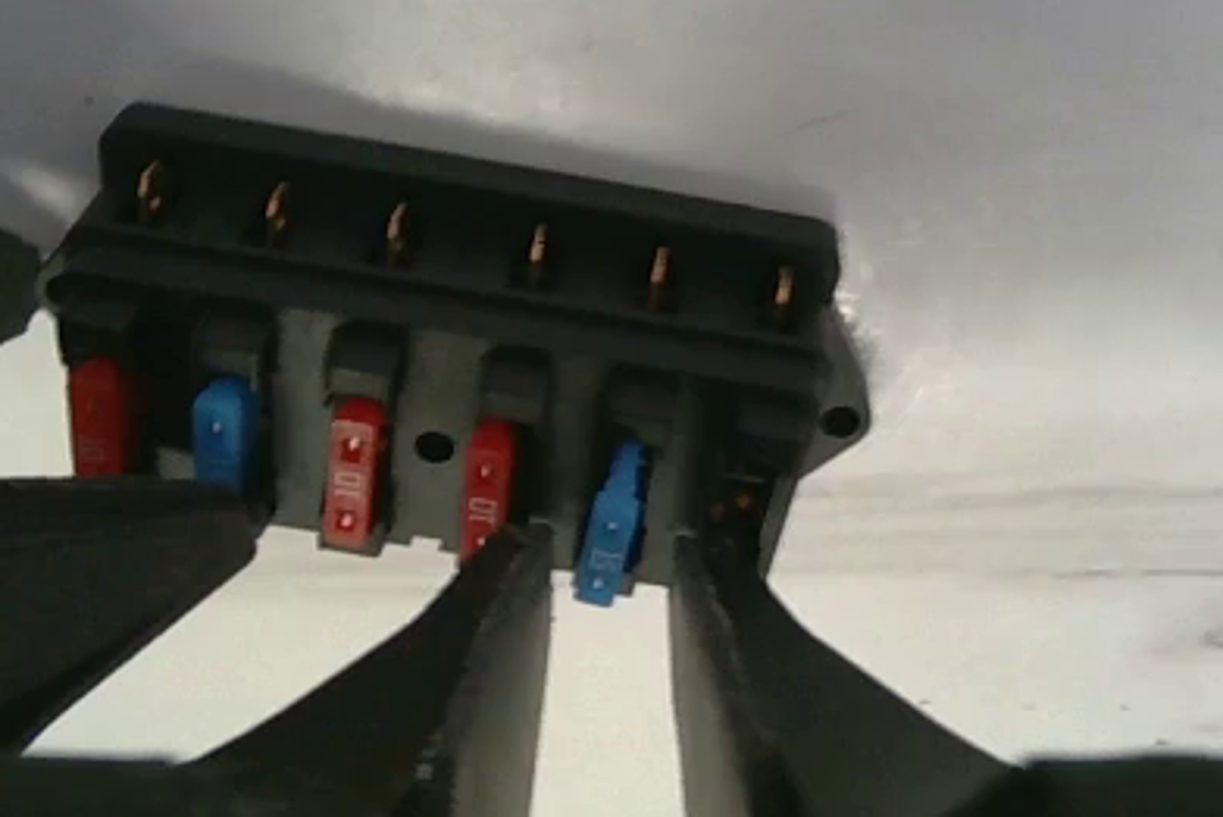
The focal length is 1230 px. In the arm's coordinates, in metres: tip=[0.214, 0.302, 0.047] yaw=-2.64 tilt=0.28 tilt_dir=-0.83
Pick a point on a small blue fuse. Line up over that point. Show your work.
Small blue fuse: at (611, 546)
Where the gripper would land: (584, 554)
Gap right in the image ~ 0.003 m
Gap up in the image ~ 0.004 m
Image right, in the arm's axes = (cos(yaw), sin(yaw)) = (cos(-2.64), sin(-2.64)) = (-0.877, -0.481)
Image up, in the arm's axes = (-sin(yaw), cos(yaw)) = (0.481, -0.877)
Move = gap right * image right + gap up * image up = 0.003 * (-0.877, -0.481) + 0.004 * (0.481, -0.877) = (-0.001, -0.005) m
Target = tip + move = (0.214, 0.302) + (-0.001, -0.005) = (0.213, 0.297) m
Length of the move = sqrt((-0.001)**2 + (-0.005)**2) = 0.005 m
Lined up already (within 0.02 m)? 0.005 < 0.02, so yes
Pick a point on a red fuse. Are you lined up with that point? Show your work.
Red fuse: at (355, 421)
Where the gripper would land: (584, 554)
Gap right in the image ~ -0.026 m
Gap up in the image ~ 0.020 m
Image right, in the arm's axes = (cos(yaw), sin(yaw)) = (cos(-2.64), sin(-2.64)) = (-0.877, -0.481)
Image up, in the arm's axes = (-sin(yaw), cos(yaw)) = (0.481, -0.877)
Move = gap right * image right + gap up * image up = -0.026 * (-0.877, -0.481) + 0.020 * (0.481, -0.877) = (0.032, -0.005) m
Target = tip + move = (0.214, 0.302) + (0.032, -0.005) = (0.246, 0.297) m
Length of the move = sqrt(0.032**2 + (-0.005)**2) = 0.032 m
Lined up (within 0.02 m)? 0.032 >= 0.02, so no
